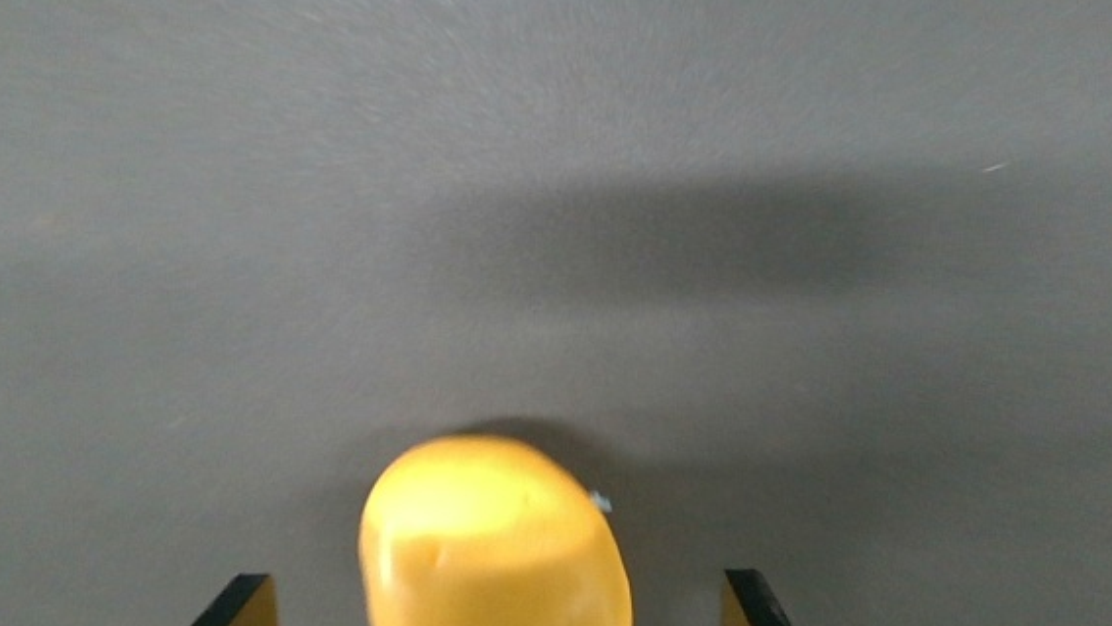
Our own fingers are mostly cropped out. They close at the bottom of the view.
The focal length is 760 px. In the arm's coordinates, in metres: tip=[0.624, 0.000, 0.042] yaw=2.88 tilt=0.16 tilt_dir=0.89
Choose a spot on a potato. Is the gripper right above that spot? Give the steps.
Potato: pixel (495, 611)
Where the gripper would land: (504, 608)
Gap right in the image ≈ -0.002 m
Gap up in the image ≈ -0.001 m
Image right, in the arm's axes = (cos(yaw), sin(yaw)) = (cos(2.88), sin(2.88)) = (-0.966, 0.259)
Image up, in the arm's axes = (-sin(yaw), cos(yaw)) = (-0.259, -0.966)
Move = gap right * image right + gap up * image up = -0.002 * (-0.966, 0.259) + (-0.001) * (-0.259, -0.966) = (0.002, 0.000) m
Target = tip + move = (0.624, 0.000) + (0.002, 0.000) = (0.626, 0.000) m
Distance to move = sqrt(0.002^2 + 0.000^2) = 0.002 m
Lined up (within 0.02 m)? 0.002 < 0.02, so yes
